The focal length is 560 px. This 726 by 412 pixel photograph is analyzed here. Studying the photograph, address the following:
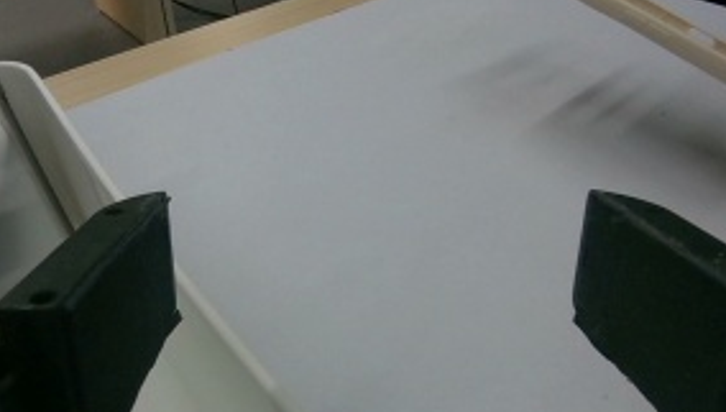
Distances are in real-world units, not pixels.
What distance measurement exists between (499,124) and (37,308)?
0.348 metres

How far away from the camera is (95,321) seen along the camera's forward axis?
0.231ft

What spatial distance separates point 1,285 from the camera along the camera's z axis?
0.233 metres

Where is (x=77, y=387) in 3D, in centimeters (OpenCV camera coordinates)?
(-3.5, 2.2, 6.7)

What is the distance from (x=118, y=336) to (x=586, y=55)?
1.498ft

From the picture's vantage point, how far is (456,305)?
26.5cm

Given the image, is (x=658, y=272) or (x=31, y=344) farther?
(x=658, y=272)

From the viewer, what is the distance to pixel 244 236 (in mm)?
292

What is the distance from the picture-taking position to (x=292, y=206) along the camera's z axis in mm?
311

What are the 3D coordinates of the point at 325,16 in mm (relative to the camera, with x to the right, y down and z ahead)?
(-37, -190, 547)

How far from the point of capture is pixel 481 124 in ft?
1.240

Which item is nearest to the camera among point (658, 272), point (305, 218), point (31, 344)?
point (31, 344)

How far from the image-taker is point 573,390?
23.6 centimetres

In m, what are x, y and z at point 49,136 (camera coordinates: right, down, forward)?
(-0.140, -0.031, 0.239)

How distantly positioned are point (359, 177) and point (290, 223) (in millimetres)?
56

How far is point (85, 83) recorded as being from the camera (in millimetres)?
448

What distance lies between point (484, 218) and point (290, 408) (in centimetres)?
20.7

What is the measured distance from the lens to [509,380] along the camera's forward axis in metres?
0.238

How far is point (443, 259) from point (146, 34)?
1790 mm

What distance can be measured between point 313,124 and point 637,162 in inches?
8.16

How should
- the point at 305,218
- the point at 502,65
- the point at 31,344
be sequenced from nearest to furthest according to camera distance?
the point at 31,344 → the point at 305,218 → the point at 502,65

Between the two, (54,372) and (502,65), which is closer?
(54,372)
